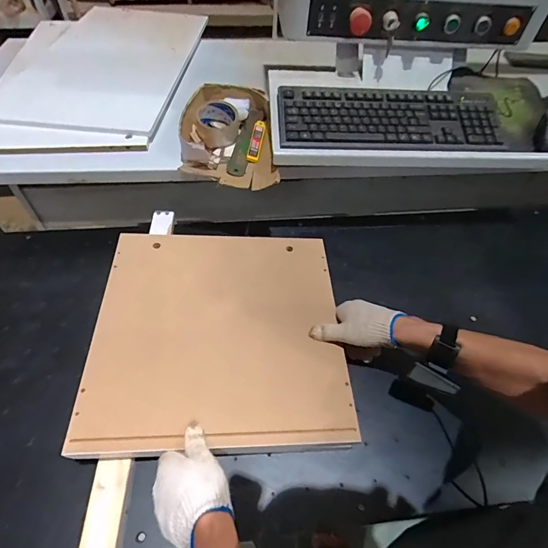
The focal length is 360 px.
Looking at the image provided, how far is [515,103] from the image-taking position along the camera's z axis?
77.5 cm

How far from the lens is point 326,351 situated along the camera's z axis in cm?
59.0

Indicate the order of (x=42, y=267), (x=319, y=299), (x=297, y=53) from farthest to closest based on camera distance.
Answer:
(x=297, y=53)
(x=42, y=267)
(x=319, y=299)

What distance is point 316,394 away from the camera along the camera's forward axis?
0.588m

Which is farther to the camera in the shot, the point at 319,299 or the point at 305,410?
the point at 319,299

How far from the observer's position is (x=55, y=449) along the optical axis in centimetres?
52.8

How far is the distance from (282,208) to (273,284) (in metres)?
0.587

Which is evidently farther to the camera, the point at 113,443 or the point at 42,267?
the point at 42,267

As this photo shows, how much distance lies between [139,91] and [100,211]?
1.475 ft

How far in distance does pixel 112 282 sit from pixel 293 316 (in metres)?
0.320

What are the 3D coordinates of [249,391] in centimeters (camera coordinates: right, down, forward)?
(-4.2, 19.9, 60.4)

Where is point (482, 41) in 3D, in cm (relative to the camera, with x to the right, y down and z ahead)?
(44.2, -49.3, 76.1)

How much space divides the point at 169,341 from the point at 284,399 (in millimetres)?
214

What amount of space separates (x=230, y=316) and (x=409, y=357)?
306 millimetres

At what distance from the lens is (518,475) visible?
544 mm

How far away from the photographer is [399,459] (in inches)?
21.44

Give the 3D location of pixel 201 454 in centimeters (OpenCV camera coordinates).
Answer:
(-8.9, 22.1, 43.8)

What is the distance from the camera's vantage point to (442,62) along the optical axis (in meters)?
0.763

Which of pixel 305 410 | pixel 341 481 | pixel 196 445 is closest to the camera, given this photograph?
pixel 196 445

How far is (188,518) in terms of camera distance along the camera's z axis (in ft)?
1.241

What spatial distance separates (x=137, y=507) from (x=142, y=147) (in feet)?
2.049

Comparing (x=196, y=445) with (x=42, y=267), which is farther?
(x=42, y=267)

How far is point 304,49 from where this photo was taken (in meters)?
0.930
